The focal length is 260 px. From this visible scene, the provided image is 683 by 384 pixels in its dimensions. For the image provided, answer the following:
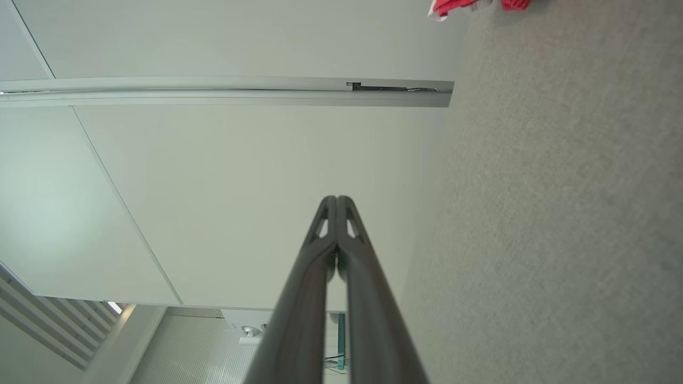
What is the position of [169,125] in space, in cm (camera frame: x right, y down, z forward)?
(-46.9, -17.1, 72.1)

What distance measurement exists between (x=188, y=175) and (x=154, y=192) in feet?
0.50

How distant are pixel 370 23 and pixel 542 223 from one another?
0.55 meters

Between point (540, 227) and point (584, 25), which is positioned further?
point (540, 227)

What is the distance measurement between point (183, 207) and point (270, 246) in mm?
330

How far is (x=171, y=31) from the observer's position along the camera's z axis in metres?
0.58

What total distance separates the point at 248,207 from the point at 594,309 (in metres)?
0.87

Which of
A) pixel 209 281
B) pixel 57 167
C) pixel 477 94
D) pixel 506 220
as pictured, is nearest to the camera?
pixel 506 220

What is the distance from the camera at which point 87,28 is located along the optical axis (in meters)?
0.58

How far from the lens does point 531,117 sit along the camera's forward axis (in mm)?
186

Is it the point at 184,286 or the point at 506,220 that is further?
the point at 184,286

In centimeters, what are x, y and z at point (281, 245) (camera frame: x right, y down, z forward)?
(-21.6, 21.8, 98.6)

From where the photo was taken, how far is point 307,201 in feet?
2.83

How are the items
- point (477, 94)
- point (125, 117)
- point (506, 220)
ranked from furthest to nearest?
1. point (125, 117)
2. point (477, 94)
3. point (506, 220)

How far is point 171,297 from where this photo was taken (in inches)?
47.59

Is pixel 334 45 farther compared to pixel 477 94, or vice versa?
pixel 334 45

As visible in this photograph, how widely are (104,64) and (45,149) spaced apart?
1.319ft

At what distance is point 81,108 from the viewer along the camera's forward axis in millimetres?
695

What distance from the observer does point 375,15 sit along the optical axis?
0.55 m

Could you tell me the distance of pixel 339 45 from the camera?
591 mm

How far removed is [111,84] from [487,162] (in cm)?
86.8

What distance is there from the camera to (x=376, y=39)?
582mm

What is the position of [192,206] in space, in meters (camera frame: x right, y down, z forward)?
(-0.497, 0.067, 0.885)
